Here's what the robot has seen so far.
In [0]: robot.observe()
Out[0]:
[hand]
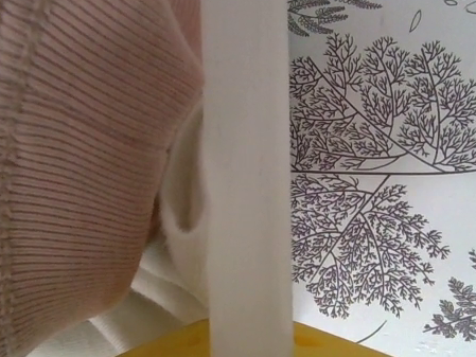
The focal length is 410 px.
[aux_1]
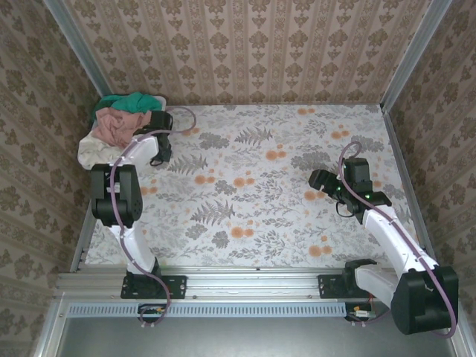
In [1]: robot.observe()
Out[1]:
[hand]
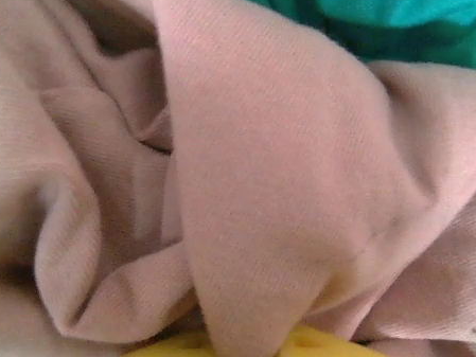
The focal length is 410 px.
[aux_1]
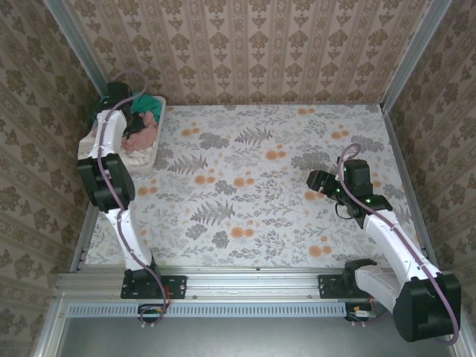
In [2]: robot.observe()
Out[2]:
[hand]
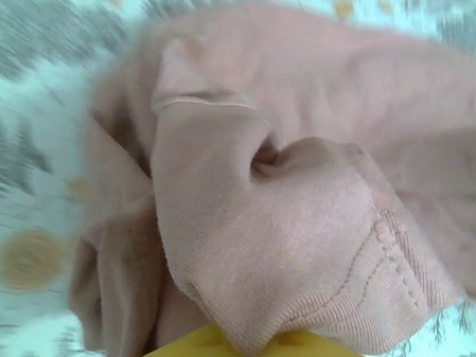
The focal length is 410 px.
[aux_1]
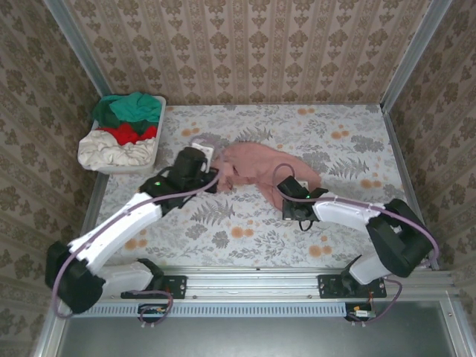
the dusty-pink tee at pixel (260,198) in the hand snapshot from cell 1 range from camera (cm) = 7
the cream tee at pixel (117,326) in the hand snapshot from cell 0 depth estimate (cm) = 15
